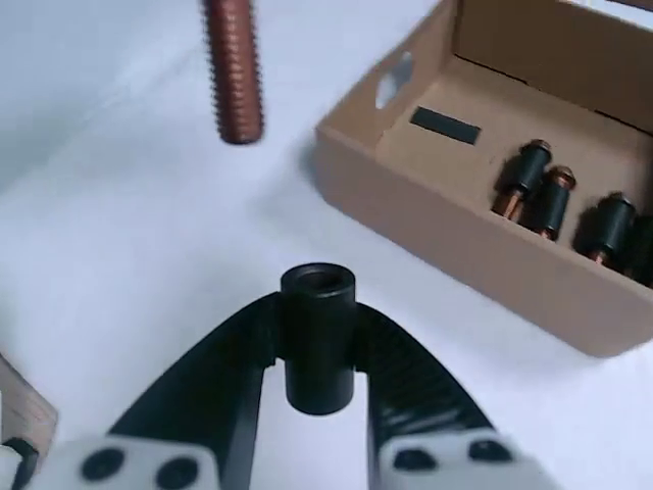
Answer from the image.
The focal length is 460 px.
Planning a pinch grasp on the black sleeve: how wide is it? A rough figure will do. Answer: 2 cm
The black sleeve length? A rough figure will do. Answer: 4 cm
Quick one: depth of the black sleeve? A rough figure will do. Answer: 13 cm
